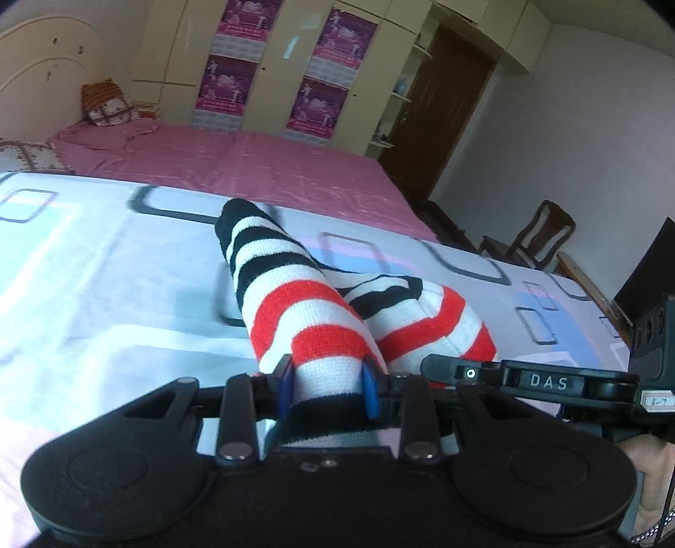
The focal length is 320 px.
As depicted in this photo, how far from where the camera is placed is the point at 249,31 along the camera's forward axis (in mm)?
1663

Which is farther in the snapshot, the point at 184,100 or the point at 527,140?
the point at 527,140

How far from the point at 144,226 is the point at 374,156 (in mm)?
2927

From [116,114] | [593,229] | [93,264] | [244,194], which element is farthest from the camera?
[593,229]

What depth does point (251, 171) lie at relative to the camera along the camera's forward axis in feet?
4.03

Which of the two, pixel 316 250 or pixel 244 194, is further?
pixel 244 194

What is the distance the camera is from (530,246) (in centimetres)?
226.5

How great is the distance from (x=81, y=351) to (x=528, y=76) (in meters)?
3.77

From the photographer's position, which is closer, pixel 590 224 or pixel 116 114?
pixel 116 114

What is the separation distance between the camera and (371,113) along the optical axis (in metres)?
2.35

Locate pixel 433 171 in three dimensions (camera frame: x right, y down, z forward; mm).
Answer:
(1198, -1348, 3354)

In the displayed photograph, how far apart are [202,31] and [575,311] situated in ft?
8.81

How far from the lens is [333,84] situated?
6.925 ft

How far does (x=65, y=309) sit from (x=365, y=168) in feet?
6.02

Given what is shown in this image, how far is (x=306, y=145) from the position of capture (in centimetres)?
182.3

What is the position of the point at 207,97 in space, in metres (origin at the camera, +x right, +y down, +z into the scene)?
(-0.934, -1.438, 1.938)

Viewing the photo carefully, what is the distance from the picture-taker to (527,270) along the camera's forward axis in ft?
2.76

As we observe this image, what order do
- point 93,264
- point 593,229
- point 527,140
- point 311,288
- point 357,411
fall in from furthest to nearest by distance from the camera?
point 527,140 → point 593,229 → point 93,264 → point 311,288 → point 357,411

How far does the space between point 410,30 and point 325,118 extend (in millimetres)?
1081

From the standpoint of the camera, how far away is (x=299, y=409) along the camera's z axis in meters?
0.12

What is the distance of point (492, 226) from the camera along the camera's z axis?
9.024 feet

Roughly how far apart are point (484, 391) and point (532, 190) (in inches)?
117.54

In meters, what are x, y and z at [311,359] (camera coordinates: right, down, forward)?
(-0.009, 0.032, 0.136)
